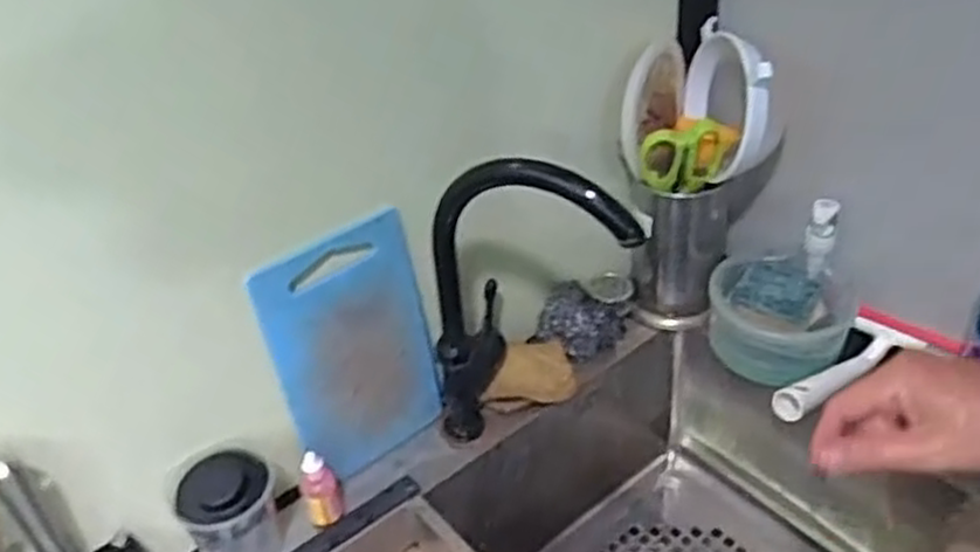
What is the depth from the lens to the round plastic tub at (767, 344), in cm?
91.3
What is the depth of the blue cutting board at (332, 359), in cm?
79.1
